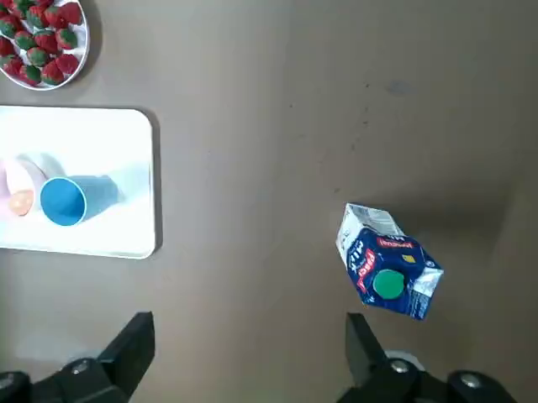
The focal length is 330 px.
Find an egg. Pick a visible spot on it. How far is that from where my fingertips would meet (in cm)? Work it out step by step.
Where the fingertips would meet: at (252, 316), depth ≈ 15.6 cm
Egg: at (21, 201), depth ≈ 58.0 cm
Forward = object depth - fingertip depth = 58.0 - 15.6 = 42.4 cm
Right of the fingertips ≈ -43.8 cm
Down from the fingertips ≈ -5.8 cm
Total distance = √(forward² + right² + down²) = √(42.4² + (-43.8)² + (-5.8)²) = 61.2 cm
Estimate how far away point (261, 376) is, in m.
0.627
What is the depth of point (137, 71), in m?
0.540
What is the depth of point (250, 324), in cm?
60.7
